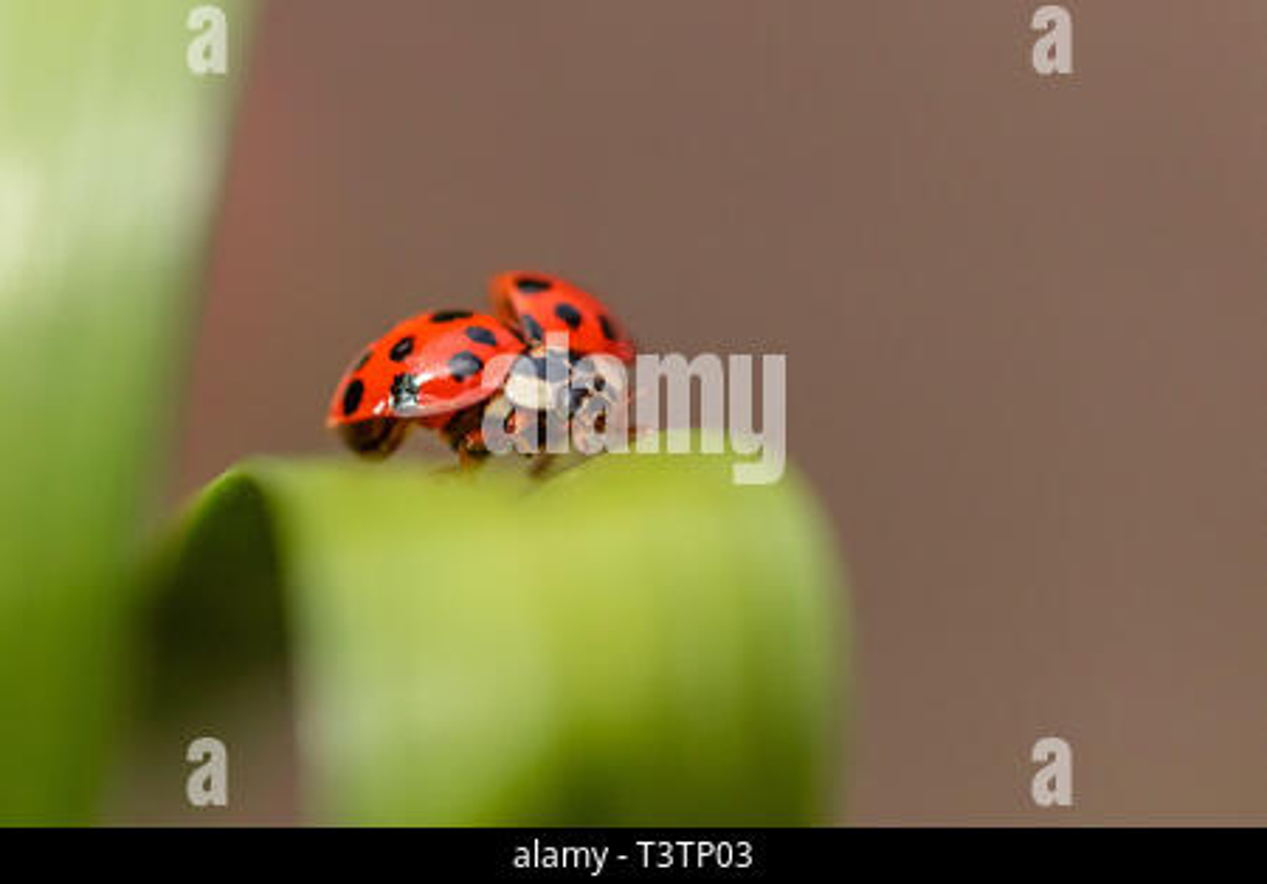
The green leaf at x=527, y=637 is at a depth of 2.7 in.
